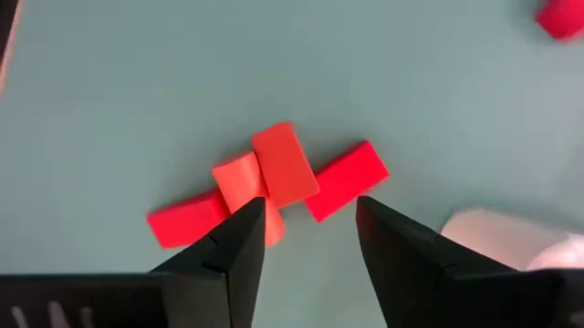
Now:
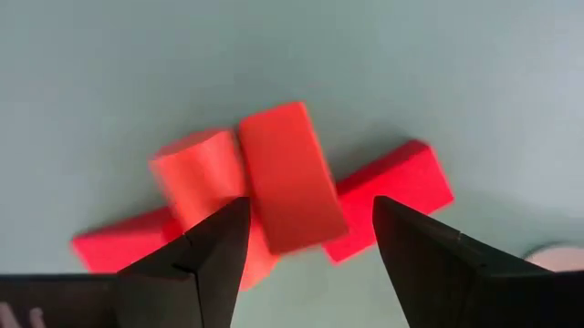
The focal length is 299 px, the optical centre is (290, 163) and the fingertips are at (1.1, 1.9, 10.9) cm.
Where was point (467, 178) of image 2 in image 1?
[399, 164]
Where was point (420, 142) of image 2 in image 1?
[365, 141]
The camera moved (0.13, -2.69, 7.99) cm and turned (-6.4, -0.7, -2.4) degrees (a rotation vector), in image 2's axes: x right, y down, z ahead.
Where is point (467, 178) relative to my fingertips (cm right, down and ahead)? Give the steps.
Same point in image 1: (399, 164)
Lens distortion: small
Without the rotation = (399, 164) rotated by (6.4, 0.7, 2.4) degrees = (404, 135)
Disparity in x = 404 - 467 = -63 px
Pixels from centre = 404 - 290 = 114 px
Depth = (focal length * move right - pixels from centre * move ahead) / disparity = (299 * 0.13 - 114 * 7.99) / (-63) = (38.87 - 910.86) / (-63) = -871.99 / (-63) = 13.8 cm
Right of the camera = (x - centre x) * depth / focal length = (467 - 290) * 13.8 / 299 = 8.2 cm
Down from the camera = (y - centre y) * depth / focal length = (178 - 163) * 13.8 / 299 = 0.7 cm
Offset = (right, down, depth) - fingertips = (8.2, 0.7, 13.8) - (1.1, 1.9, 10.9) = (7.1, -1.2, 2.9) cm
Is that point where the fingertips would close? no
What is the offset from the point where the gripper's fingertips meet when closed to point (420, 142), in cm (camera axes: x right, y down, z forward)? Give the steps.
Same point in image 1: (365, 141)
Lens distortion: small
Without the rotation = (365, 141) rotated by (6.4, 0.7, 2.4) degrees = (372, 110)
Disparity in x = 372 - 420 = -48 px
Pixels from centre = 372 - 290 = 82 px
Depth = (focal length * move right - pixels from centre * move ahead) / disparity = (299 * 0.13 - 82 * 7.99) / (-48) = (38.87 - 655.18) / (-48) = -616.31 / (-48) = 12.8 cm
Right of the camera = (x - centre x) * depth / focal length = (420 - 290) * 12.8 / 299 = 5.6 cm
Down from the camera = (y - centre y) * depth / focal length = (142 - 163) * 12.8 / 299 = -0.9 cm
Offset = (right, down, depth) - fingertips = (5.6, -0.9, 12.8) - (1.1, 1.9, 10.9) = (4.5, -2.8, 1.9) cm
Is that point where the fingertips would close? no
